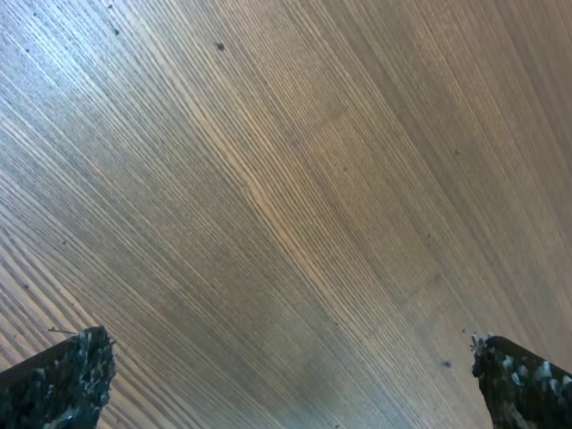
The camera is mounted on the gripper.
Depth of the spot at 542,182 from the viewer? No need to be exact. 37 centimeters
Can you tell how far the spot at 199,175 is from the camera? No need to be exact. 26 centimeters
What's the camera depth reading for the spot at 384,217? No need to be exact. 31 centimeters
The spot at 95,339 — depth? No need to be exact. 9 centimeters
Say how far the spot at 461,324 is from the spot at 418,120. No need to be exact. 19 centimeters
